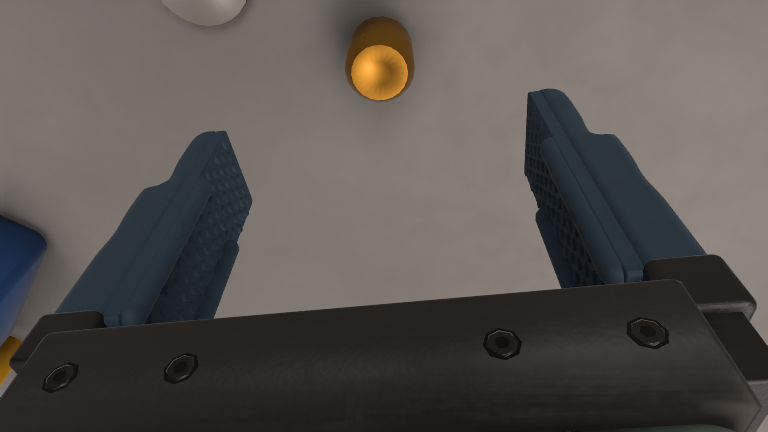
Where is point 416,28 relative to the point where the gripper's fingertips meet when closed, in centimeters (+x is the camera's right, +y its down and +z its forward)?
(1.7, -6.5, 6.7)

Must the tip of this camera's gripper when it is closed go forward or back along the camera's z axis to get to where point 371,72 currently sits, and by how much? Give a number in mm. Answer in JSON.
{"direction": "forward", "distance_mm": 50}

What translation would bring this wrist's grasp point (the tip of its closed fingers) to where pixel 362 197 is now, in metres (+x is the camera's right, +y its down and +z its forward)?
(-0.011, 0.010, 0.126)

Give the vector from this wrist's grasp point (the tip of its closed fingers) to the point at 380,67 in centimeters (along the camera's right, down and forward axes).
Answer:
(0.0, -4.2, 4.9)

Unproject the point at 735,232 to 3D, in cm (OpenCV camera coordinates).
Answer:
(21.4, 1.0, 29.0)

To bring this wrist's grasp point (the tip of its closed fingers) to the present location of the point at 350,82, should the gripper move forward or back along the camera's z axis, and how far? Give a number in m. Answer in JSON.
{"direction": "forward", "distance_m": 0.054}

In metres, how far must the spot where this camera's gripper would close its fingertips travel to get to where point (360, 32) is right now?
0.080

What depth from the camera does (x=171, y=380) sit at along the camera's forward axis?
0.209 ft

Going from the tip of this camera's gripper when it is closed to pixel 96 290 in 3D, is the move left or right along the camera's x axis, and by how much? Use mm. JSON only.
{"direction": "left", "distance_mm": 55}

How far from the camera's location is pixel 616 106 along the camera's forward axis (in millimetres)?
241

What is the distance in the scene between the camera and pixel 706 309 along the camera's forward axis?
0.234 ft

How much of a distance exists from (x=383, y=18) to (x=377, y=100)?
0.038 m

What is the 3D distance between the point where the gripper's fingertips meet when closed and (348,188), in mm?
124

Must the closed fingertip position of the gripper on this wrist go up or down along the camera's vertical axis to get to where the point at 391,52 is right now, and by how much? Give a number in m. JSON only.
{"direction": "up", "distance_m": 0.046}

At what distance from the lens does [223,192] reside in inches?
5.57

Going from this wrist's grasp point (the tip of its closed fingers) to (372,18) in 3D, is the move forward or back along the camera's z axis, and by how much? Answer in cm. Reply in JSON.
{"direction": "forward", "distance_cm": 6.3}

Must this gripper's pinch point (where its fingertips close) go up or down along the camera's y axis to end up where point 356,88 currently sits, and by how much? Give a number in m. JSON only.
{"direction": "up", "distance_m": 0.034}

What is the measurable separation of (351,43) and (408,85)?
0.101 ft

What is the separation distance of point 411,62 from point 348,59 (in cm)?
2.7

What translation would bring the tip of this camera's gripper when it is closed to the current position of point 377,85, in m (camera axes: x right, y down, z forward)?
(-0.001, -0.035, 0.053)
